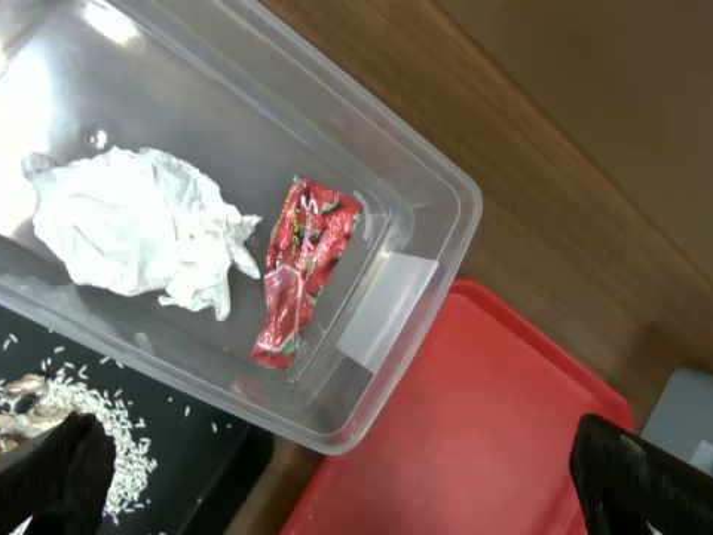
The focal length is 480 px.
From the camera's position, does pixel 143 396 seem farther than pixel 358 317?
No

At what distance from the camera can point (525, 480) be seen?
1.512 ft

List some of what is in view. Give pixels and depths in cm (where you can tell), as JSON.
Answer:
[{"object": "red wrapper", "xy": [300, 268], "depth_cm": 34.5}, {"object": "crumpled napkin", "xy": [135, 229], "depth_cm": 28.8}, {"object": "clear tub", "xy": [379, 290]}]

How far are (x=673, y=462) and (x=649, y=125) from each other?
50.3 centimetres

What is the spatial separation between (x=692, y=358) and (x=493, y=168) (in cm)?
33.3

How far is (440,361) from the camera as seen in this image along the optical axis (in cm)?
41.8

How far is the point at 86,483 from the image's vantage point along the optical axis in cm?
8.5

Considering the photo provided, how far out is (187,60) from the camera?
32.7 cm

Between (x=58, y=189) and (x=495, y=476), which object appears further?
(x=495, y=476)

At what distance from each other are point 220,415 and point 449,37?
353 mm

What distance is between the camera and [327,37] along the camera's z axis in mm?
366

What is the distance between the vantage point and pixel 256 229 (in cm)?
35.0

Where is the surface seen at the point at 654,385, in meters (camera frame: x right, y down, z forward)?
(0.317, 0.126, 0.522)

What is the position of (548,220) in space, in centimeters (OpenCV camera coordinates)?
(17.9, -4.4, 45.6)

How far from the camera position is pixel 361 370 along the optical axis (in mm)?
338

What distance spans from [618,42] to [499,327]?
0.294 metres

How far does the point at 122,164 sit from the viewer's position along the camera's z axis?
29.2cm

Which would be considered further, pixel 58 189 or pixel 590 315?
pixel 590 315
